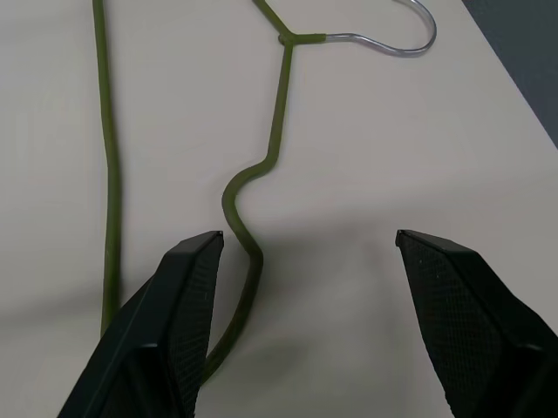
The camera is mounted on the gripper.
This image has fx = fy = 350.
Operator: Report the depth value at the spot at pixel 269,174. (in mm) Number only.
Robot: 134
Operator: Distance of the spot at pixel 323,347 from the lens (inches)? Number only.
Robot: 4.3
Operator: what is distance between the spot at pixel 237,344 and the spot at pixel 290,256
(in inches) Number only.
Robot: 1.3
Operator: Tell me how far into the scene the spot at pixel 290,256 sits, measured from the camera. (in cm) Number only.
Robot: 12.1
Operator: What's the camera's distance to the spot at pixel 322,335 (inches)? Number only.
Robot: 4.4
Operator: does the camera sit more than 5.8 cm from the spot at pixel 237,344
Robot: Yes.
